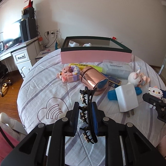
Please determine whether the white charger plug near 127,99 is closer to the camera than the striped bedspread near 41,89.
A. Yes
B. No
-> A. Yes
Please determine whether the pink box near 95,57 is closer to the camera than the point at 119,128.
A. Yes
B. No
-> B. No
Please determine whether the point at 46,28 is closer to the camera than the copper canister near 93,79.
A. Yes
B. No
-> B. No
